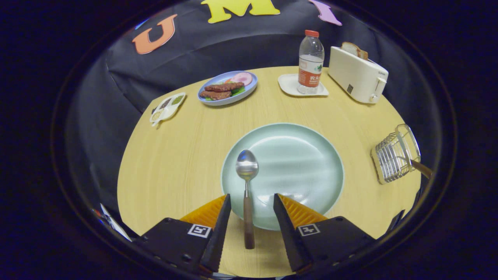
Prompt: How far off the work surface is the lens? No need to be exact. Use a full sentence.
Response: The lens's height over the work surface is 22 cm.

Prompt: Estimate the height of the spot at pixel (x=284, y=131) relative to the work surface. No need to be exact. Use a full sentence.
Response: The spot at pixel (x=284, y=131) is 2 cm above the work surface.

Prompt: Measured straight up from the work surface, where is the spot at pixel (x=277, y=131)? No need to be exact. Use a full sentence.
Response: The spot at pixel (x=277, y=131) is 2 cm above the work surface.

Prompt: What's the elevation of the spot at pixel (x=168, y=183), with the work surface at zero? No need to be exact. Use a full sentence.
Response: Measured up from the work surface, the spot at pixel (x=168, y=183) is at 0 cm.

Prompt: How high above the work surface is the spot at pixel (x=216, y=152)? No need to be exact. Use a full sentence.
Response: The spot at pixel (x=216, y=152) is 0 cm above the work surface.

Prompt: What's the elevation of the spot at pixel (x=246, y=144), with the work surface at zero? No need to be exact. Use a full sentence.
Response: Measured up from the work surface, the spot at pixel (x=246, y=144) is at 2 cm.

